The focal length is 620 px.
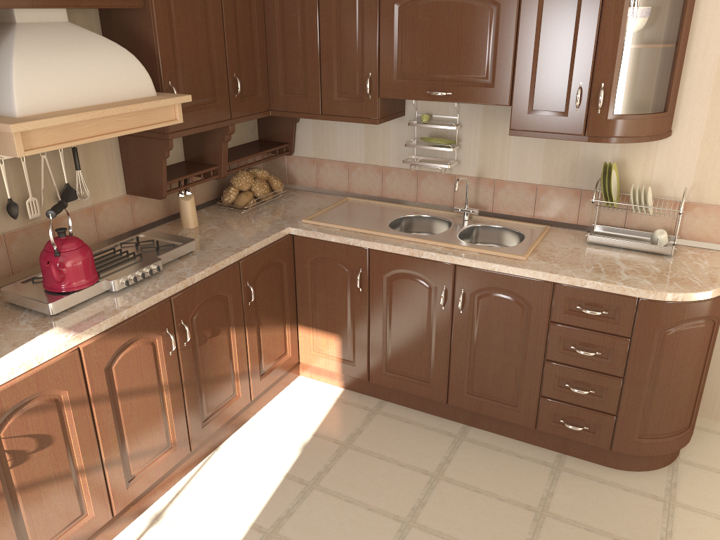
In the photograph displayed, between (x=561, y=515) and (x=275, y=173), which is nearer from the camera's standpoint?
(x=561, y=515)

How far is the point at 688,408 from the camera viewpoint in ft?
8.14

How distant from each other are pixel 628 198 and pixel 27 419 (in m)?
2.47

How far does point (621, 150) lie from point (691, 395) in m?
1.06

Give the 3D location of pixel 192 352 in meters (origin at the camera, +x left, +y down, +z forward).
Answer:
(0.66, 0.33, 2.46)

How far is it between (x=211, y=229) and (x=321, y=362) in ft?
2.81

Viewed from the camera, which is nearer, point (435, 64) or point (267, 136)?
point (435, 64)

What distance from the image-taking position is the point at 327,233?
2.86 metres

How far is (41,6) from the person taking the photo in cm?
202

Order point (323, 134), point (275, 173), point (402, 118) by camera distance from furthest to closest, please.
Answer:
point (275, 173) > point (323, 134) > point (402, 118)

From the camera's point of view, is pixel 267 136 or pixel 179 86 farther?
pixel 267 136

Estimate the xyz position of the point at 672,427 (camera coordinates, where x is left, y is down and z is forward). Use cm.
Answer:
(-125, 63, 249)

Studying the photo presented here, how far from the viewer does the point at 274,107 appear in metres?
3.10

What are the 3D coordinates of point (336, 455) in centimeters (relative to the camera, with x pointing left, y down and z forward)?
(10, 80, 270)

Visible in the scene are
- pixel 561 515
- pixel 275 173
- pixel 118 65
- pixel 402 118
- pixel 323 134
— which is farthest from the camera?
pixel 275 173

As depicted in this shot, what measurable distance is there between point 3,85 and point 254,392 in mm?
1628

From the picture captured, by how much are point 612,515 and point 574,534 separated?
201mm

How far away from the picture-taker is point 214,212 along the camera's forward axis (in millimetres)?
3152

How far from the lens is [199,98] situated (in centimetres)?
267

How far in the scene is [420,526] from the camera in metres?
2.32

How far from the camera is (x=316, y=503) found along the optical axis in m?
2.44

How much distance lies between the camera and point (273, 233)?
2851mm

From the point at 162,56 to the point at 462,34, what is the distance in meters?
1.20
